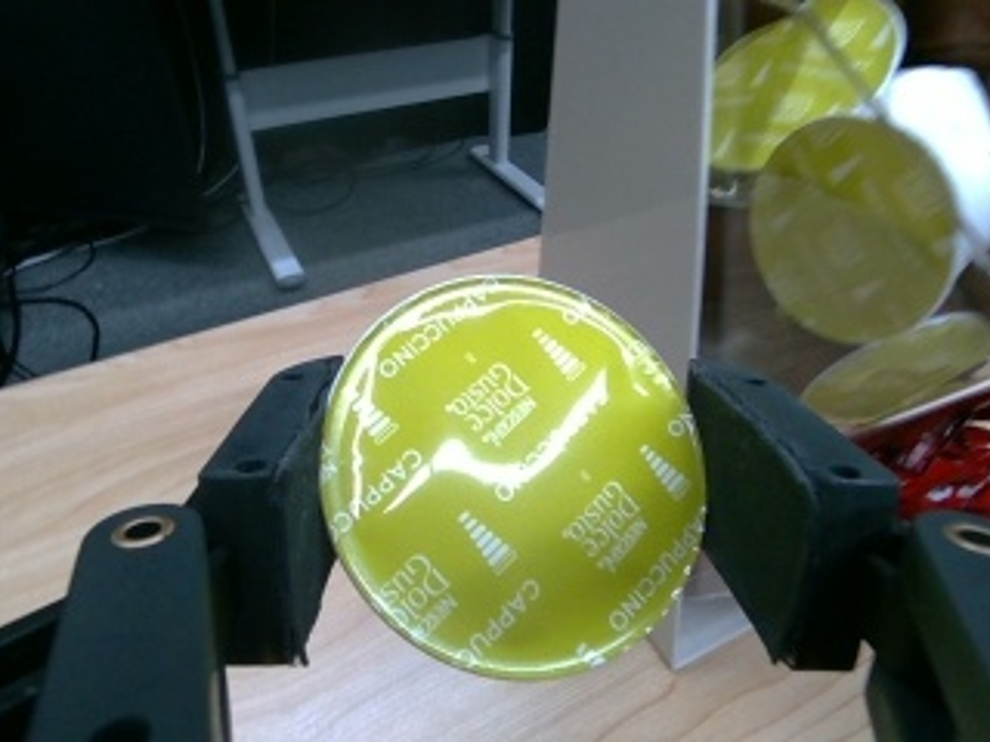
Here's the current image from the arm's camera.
Query: the capsule @ column 512, row 474 how wide
I need it in cm. Number only.
Result: 4.6
